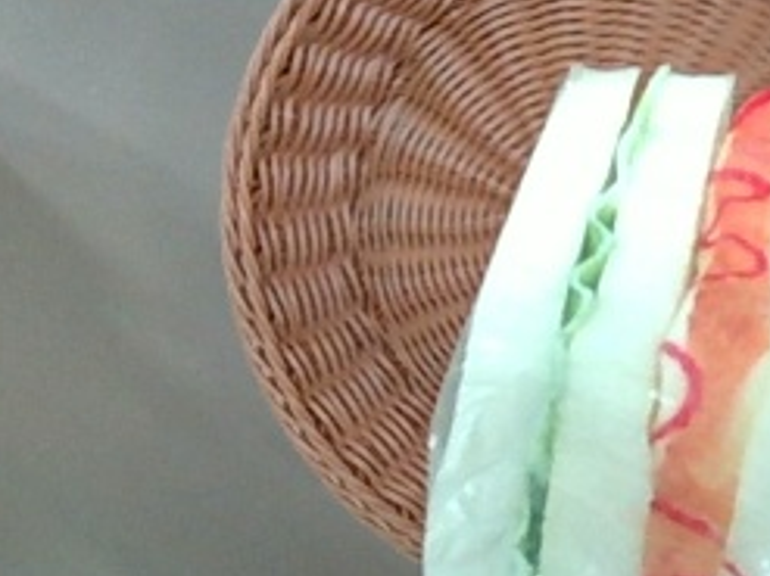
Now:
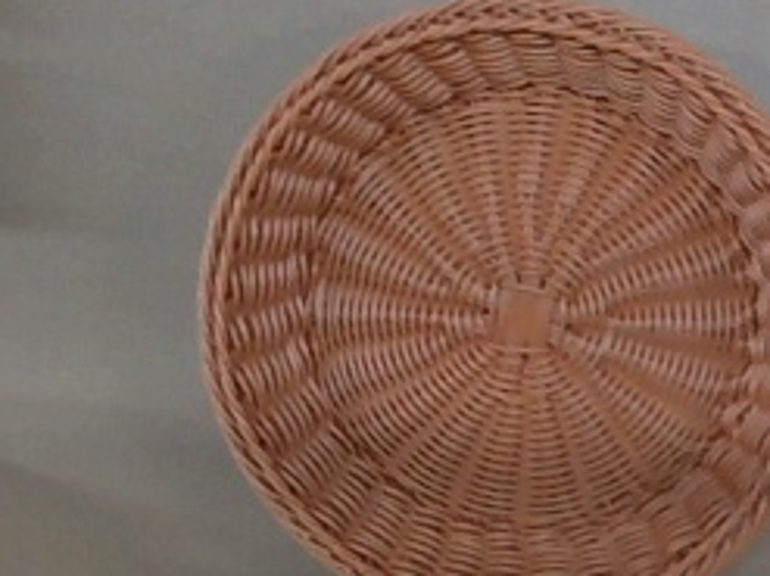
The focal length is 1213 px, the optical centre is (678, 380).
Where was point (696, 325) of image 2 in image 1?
out of view
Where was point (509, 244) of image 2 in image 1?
hidden
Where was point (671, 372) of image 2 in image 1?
hidden
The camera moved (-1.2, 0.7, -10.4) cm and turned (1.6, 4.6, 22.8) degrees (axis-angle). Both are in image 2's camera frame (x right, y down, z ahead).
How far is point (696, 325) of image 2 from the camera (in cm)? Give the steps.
In image 1: out of view, so can't triangulate
Depth ≈ 59.2 cm
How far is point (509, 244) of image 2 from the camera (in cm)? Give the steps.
In image 1: hidden, so can't triangulate
Depth ≈ 58.7 cm
